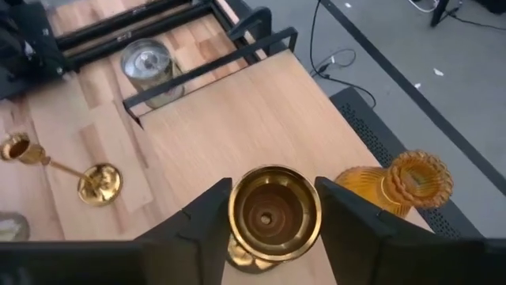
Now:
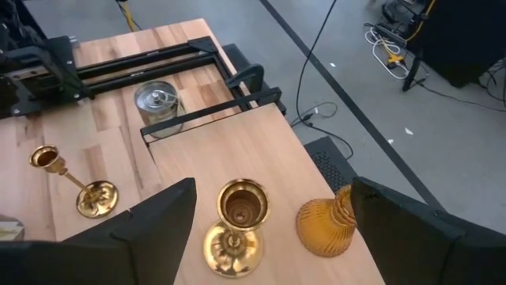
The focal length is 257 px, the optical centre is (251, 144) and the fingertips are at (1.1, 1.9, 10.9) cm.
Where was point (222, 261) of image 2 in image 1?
[243, 258]
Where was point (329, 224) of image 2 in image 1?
[376, 200]
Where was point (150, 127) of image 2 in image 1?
[135, 98]
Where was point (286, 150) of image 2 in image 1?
[308, 107]
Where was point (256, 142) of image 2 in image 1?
[270, 100]
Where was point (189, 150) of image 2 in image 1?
[188, 119]
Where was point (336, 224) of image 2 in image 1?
[386, 201]
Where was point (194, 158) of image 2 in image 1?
[195, 129]
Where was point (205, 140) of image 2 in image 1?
[207, 105]
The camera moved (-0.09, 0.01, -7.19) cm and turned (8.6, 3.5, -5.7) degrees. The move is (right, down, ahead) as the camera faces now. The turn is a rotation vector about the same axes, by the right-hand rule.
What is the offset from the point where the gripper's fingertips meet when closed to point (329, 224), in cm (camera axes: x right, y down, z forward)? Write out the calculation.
In image 1: (376, 200)
Lens distortion: small
Without the rotation = (376, 200) rotated by (-8.6, -3.5, 5.7) degrees = (354, 252)
Parallax in y = 252 - 224 = 28 px
Pixels from centre = 252 - 144 = 108 px
Depth = (focal length * move down - pixels from centre * move ahead) / parallax = (257 * 0.01 - 108 * (-7.19)) / 28 = (2.57 - (-776.52)) / 28 = 779.09 / 28 = 27.8 cm
Right of the camera = (x - centre x) * depth / focal length = (329 - 251) * 27.8 / 257 = 8.4 cm
Down from the camera = (y - centre y) * depth / focal length = (224 - 144) * 27.8 / 257 = 8.7 cm
From the fingertips = (right, down, depth) - fingertips = (8.4, 8.7, 27.8) - (1.1, 1.9, 10.9) = (7.3, 6.8, 16.9) cm
Would the fingertips close on that exact spot? no
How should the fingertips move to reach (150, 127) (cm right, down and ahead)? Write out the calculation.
In image 1: (135, 98)
Lens distortion: small
Without the rotation = (135, 98) rotated by (-8.6, -3.5, 5.7) degrees = (121, 124)
Parallax in x = 121 - 150 = -29 px
Pixels from centre = 121 - 251 = -130 px
Depth = (focal length * move right - pixels from centre * move ahead) / parallax = (257 * (-0.09) - (-130) * (-7.19)) / (-29) = (-23.13 - 934.7) / (-29) = -957.83 / (-29) = 33.0 cm
Right of the camera = (x - centre x) * depth / focal length = (150 - 251) * 33.0 / 257 = -13.0 cm
Down from the camera = (y - centre y) * depth / focal length = (127 - 144) * 33.0 / 257 = -2.2 cm
From the fingertips = (right, down, depth) - fingertips = (-13.0, -2.2, 33.0) - (1.1, 1.9, 10.9) = (-14.1, -4.1, 22.1) cm
Would the fingertips close on that exact spot? no
